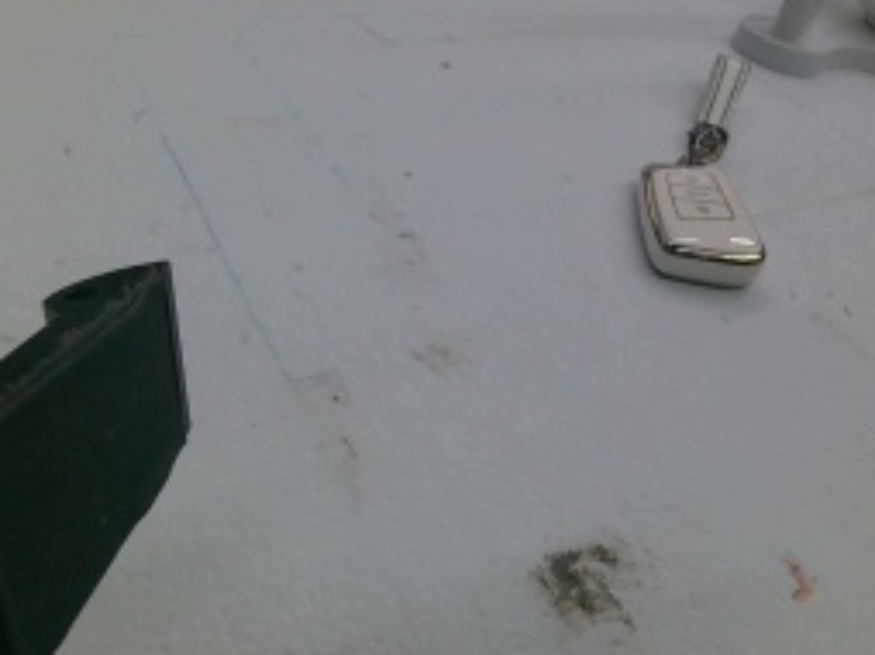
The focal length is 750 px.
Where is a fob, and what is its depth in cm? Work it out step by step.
Pixel: (704, 246)
Edges: (642, 225), (752, 225)
Apparent span = 752 - 642 = 110 px
Actual span ≈ 4.1 cm
Distance from the camera = focal length × actual span / apparent span = 750 × 4.1 / 110 = 28.0 cm
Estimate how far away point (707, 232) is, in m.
0.27
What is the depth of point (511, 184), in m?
0.30
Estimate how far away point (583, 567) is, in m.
0.17
